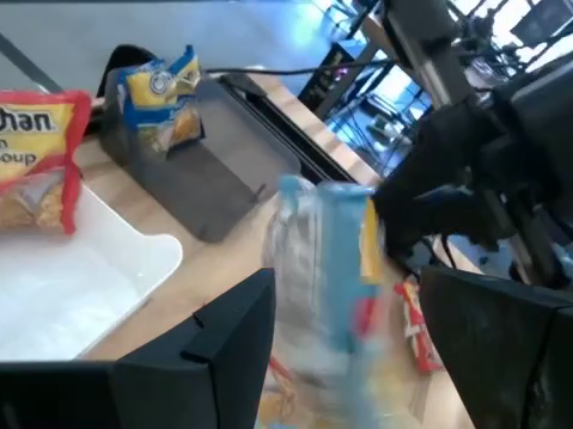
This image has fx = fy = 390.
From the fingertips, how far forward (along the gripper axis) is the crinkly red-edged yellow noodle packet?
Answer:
16.0 cm
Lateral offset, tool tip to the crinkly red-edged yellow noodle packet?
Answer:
left by 21.5 cm
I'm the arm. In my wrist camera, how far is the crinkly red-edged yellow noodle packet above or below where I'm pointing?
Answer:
up by 2.1 cm
